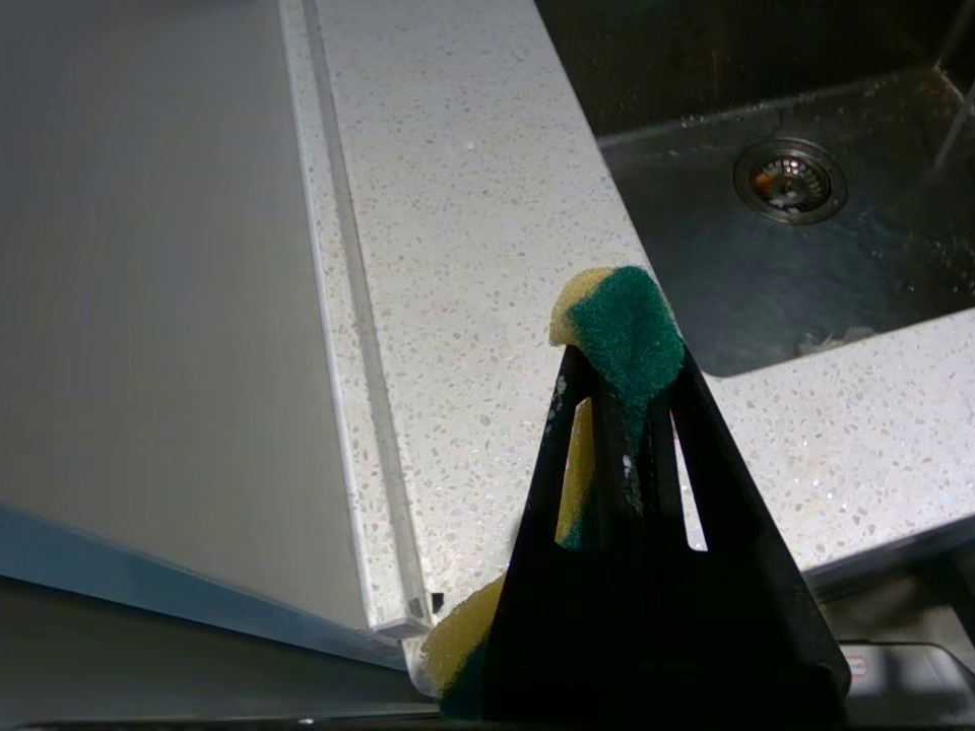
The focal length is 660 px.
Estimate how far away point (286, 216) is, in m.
0.30
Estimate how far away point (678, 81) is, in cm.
68.6
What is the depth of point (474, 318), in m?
0.37
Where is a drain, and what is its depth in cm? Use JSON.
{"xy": [789, 179], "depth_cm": 71.0}
